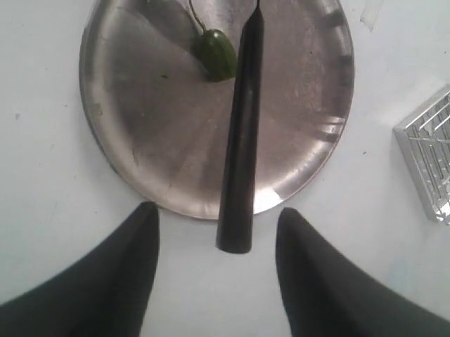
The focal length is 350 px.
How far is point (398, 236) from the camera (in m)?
0.428
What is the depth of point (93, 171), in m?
0.300
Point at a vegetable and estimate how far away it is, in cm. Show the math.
Position in the image: (214, 52)
Opposite edges: (193, 48), (223, 32)
Span in pixels = sqrt((223 - 193)^2 + (48 - 32)^2) = 34 px
Real span: about 3.1 cm
Distance from the camera = focal length * real span / span in pixels = 350 * 3.1 / 34 = 31.9 cm
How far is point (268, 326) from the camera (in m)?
0.381
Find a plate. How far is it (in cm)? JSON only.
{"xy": [158, 119], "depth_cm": 31.2}
